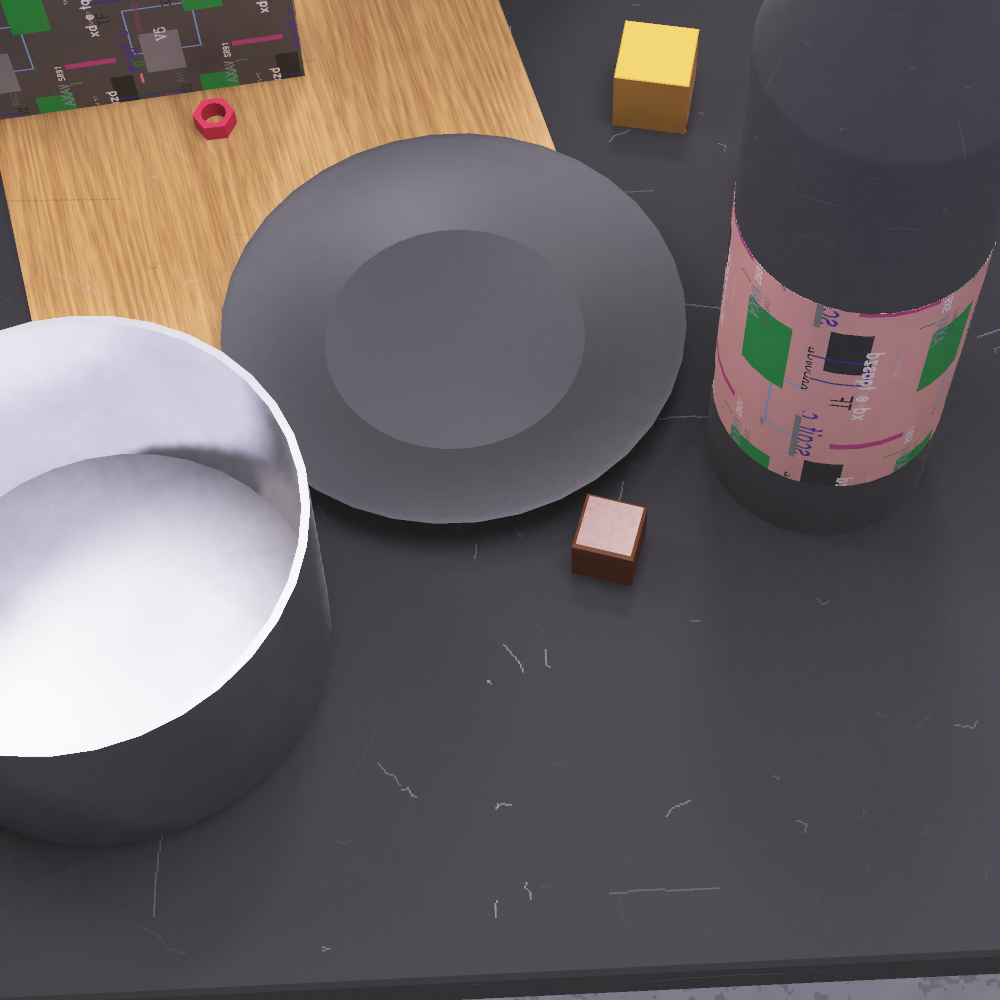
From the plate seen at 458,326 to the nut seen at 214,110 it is 6.3 in.
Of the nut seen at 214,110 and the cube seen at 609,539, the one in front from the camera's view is the cube.
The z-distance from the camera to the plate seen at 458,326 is 32.6 in.
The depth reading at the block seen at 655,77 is 33.6 in.
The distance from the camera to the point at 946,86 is 22.3 in.
